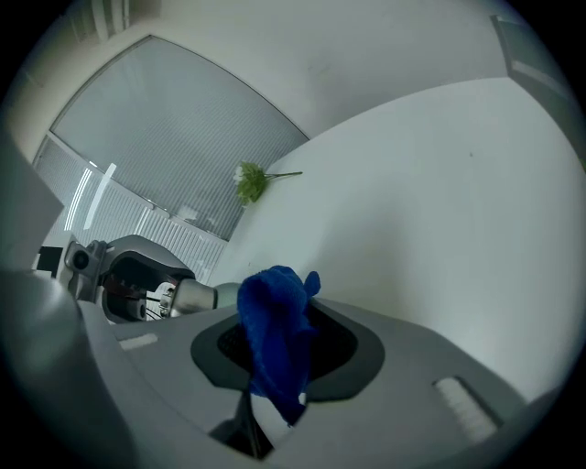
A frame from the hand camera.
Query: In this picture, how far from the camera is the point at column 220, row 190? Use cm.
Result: Estimated at 74.3 cm.
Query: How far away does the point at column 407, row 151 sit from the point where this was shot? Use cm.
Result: That's 12.8 cm.
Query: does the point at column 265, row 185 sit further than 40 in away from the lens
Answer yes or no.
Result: no
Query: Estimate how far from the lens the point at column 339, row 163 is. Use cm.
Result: The depth is 22.4 cm.
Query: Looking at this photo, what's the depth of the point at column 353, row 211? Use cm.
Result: The depth is 16.0 cm.
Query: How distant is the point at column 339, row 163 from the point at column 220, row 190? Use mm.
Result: Looks like 733 mm.
